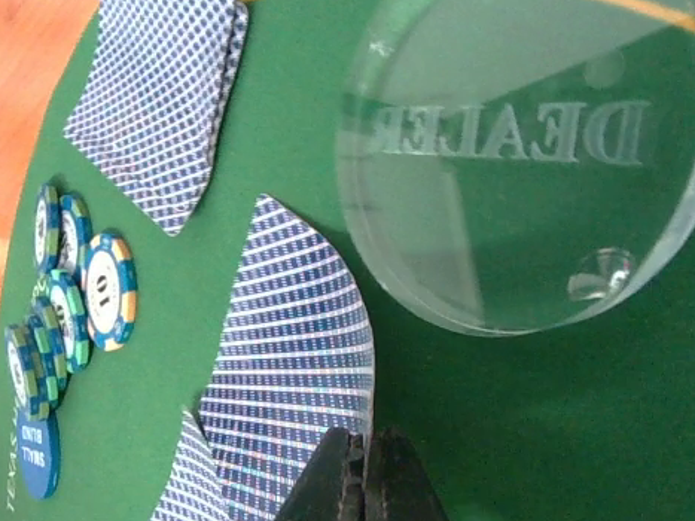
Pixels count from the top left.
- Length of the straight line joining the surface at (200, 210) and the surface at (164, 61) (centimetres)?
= 4.4
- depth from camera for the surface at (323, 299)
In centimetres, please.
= 11.9
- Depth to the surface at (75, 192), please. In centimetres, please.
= 22.6
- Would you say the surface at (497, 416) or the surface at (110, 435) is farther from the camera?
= surface at (110, 435)
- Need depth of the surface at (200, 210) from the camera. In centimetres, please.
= 15.8
